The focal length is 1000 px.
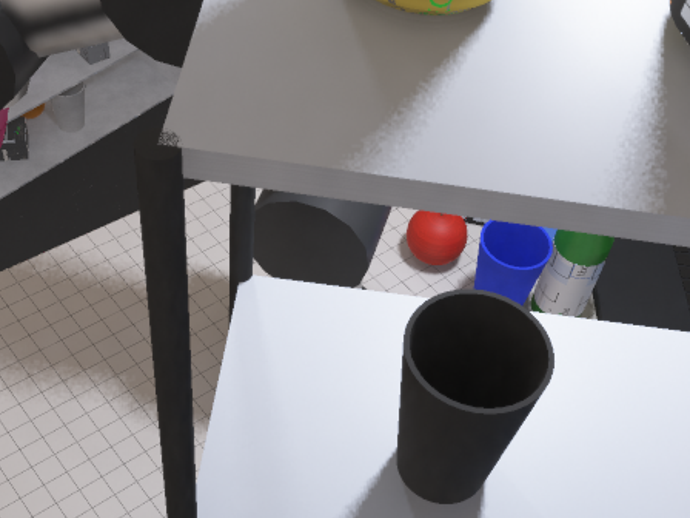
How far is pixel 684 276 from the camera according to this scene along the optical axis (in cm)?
106.8

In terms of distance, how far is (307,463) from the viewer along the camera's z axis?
562mm

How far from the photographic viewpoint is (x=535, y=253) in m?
0.992

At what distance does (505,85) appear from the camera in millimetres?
353

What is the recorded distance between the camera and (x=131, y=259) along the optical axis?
1028mm

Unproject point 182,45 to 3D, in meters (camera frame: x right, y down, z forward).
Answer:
(-0.109, -0.143, 0.688)

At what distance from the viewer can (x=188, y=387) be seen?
1.349 ft

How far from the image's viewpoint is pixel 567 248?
943 millimetres

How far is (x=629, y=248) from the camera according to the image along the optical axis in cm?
108.9

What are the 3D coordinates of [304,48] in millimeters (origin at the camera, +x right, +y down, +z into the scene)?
(-14, -74, 355)

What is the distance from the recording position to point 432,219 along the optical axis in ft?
3.362
